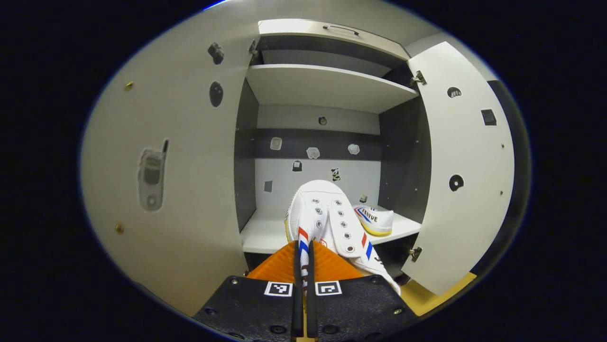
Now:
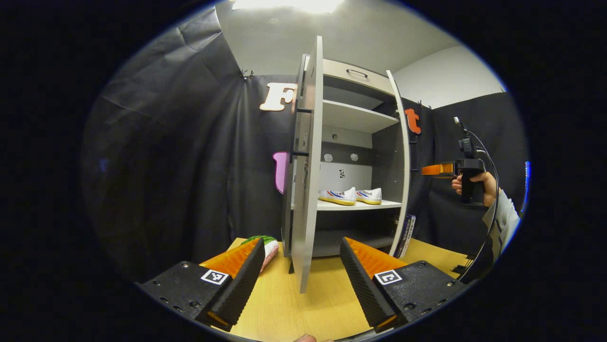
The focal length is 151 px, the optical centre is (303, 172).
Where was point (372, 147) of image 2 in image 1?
[380, 134]
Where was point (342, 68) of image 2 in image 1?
[316, 25]
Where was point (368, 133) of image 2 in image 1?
[373, 113]
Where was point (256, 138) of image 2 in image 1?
hidden
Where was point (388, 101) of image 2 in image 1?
[397, 67]
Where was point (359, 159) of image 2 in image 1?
[361, 152]
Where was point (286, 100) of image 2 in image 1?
hidden
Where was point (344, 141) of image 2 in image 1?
[338, 127]
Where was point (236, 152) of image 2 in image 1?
hidden
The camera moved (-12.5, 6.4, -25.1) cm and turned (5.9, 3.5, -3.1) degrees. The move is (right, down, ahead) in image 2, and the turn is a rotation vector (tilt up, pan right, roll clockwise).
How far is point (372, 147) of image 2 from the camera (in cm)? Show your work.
Match in image 1: (380, 134)
Lens distortion: too large to triangulate
Depth by eye ≈ 81.7 cm
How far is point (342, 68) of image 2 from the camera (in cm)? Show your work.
Match in image 1: (316, 25)
Lens distortion: too large to triangulate
Depth by eye ≈ 55.1 cm
